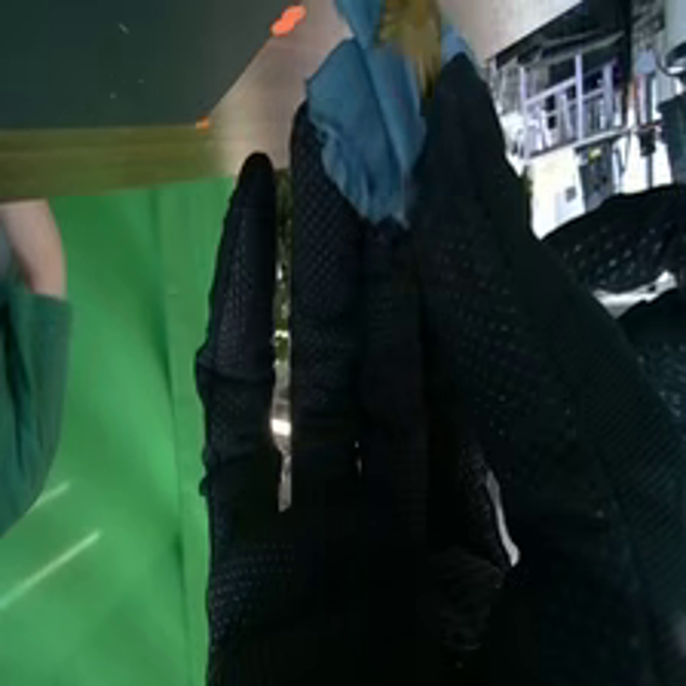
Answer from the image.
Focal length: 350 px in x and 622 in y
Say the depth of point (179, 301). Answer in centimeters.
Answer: 117.9 cm
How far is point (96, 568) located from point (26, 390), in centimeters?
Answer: 57.0 cm
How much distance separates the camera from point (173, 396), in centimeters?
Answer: 120.7 cm
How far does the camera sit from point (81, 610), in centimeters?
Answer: 105.8 cm
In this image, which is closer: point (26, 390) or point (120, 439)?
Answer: point (26, 390)
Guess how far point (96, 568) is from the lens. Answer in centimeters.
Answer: 107.9 cm
